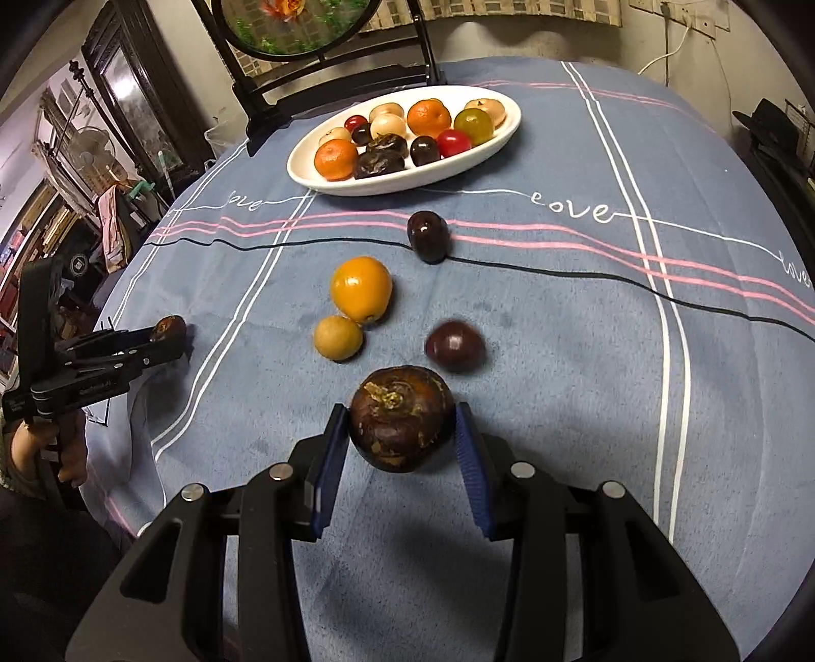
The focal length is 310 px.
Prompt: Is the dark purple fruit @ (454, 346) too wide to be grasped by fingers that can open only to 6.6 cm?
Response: no

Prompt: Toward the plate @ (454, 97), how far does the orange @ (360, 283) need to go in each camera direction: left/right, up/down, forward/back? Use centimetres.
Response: 8.8 cm right, 26.9 cm up and 13.4 cm forward

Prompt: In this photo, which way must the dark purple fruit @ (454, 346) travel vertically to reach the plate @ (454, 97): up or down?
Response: up

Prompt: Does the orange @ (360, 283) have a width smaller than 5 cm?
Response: yes

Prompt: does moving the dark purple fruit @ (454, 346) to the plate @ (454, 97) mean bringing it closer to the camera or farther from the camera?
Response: farther

